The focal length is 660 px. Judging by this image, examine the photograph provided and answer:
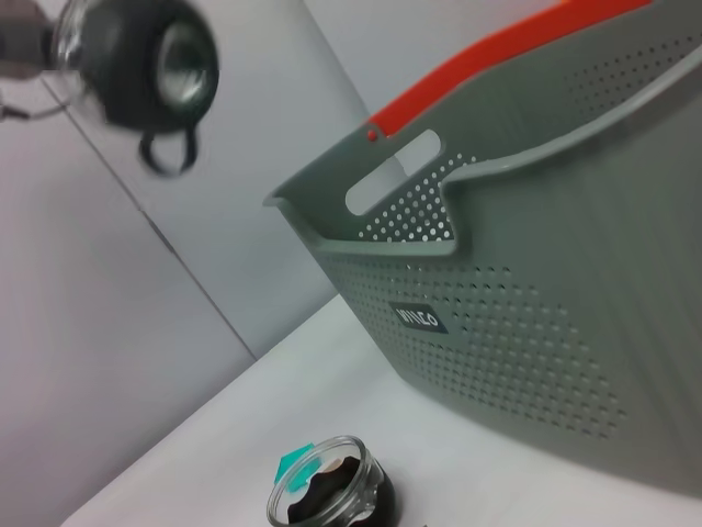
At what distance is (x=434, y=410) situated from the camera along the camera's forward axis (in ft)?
1.655

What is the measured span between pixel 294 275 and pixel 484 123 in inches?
13.47

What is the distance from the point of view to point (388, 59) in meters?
0.727

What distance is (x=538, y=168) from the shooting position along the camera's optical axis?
23.9 cm

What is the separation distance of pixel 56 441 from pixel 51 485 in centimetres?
5.2

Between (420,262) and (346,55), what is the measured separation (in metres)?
0.509

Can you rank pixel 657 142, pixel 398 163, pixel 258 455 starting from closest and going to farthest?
pixel 657 142 → pixel 258 455 → pixel 398 163

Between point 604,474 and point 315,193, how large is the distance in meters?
0.304

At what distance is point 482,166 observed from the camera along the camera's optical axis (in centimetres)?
26.0

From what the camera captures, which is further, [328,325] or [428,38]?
[328,325]

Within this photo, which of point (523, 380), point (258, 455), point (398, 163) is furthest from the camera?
point (398, 163)

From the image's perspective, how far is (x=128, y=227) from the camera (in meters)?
0.763

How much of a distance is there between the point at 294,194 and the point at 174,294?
32.1 cm

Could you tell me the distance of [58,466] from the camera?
0.763 m

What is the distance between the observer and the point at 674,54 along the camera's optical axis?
45.0cm

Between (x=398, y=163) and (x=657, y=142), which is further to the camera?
(x=398, y=163)

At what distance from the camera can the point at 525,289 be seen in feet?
0.966

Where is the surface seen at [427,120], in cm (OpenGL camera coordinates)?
(6.2, 13.0, -59.1)

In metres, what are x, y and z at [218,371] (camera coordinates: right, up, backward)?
(-0.172, -0.130, -0.824)

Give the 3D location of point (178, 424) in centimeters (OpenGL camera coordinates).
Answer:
(-21.8, -19.1, -81.1)

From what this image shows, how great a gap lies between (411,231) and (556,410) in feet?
0.887

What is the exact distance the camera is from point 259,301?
834 millimetres

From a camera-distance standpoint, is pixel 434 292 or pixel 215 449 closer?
pixel 434 292
